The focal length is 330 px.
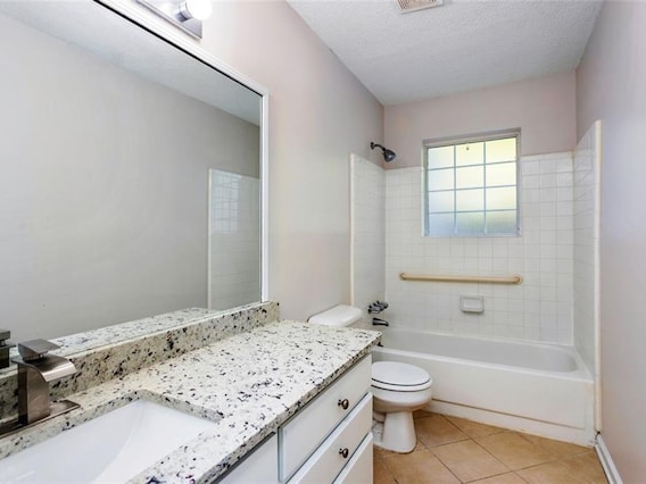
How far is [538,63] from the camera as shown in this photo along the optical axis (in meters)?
2.45

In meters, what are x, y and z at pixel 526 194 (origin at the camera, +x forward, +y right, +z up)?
(2.74, 1.67, 0.39)

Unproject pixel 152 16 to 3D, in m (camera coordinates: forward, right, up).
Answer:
(1.12, -0.57, 0.76)

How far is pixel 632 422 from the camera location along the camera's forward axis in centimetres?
142

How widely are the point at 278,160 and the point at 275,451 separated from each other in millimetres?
1322

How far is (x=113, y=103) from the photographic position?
102 centimetres

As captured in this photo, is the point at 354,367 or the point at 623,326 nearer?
the point at 354,367

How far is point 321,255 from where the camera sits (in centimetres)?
214

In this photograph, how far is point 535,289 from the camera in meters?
2.70

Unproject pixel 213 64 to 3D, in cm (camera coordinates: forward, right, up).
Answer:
(133, -44, 71)

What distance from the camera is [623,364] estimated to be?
5.02ft

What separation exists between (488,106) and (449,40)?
928 mm

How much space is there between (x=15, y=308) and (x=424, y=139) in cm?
305

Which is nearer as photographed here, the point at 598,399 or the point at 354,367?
the point at 354,367

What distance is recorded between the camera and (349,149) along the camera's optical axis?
2.54 meters

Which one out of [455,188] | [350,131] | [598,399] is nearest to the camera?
[598,399]

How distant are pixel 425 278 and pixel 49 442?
2.79m

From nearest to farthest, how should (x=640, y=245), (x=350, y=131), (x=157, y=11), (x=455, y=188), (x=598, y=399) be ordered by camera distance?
1. (x=157, y=11)
2. (x=640, y=245)
3. (x=598, y=399)
4. (x=350, y=131)
5. (x=455, y=188)

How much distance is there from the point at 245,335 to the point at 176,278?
1.20 ft

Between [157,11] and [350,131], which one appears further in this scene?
[350,131]

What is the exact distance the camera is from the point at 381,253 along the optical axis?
3.16 metres

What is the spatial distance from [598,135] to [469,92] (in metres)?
1.27

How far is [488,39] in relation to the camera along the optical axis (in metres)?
2.15
